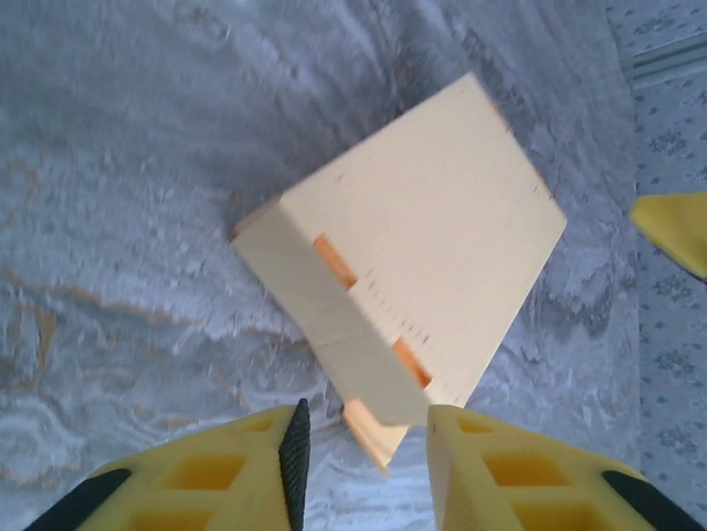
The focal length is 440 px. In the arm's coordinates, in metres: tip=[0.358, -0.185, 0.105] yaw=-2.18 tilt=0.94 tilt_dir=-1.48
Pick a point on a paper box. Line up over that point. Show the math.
Paper box: at (431, 233)
Where the gripper would land: (184, 381)
Gap right in the picture ≈ 0.075 m
Gap up in the picture ≈ 0.056 m
Picture right, in the arm's axes = (cos(yaw), sin(yaw)) = (cos(-2.18), sin(-2.18)) = (-0.572, -0.820)
Picture up, in the arm's axes = (-sin(yaw), cos(yaw)) = (0.820, -0.572)
Move = gap right * picture right + gap up * picture up = 0.075 * (-0.572, -0.820) + 0.056 * (0.820, -0.572) = (0.003, -0.094) m
Target = tip + move = (0.358, -0.185) + (0.003, -0.094) = (0.361, -0.279) m
Distance to move = sqrt(0.003^2 + (-0.094)^2) = 0.094 m
Already lined up (within 0.02 m)? 0.094 >= 0.02, so no
